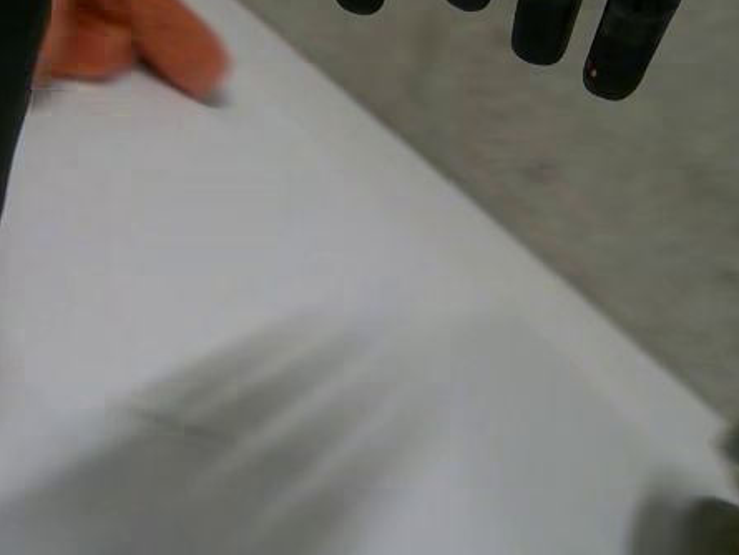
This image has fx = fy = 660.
Please tell me the depth of pixel x=623, y=487 as seen from the camera.
Approximately 42.0 cm.
What's the depth to the towel near x=130, y=17?
Approximately 41.3 cm.
Please tell me whether pixel x=507, y=95 or pixel x=660, y=481 is farther from the camera.
Pixel x=507, y=95.
I need to know which of pixel x=337, y=422 and pixel x=417, y=19 is farther from the camera.
Pixel x=417, y=19.
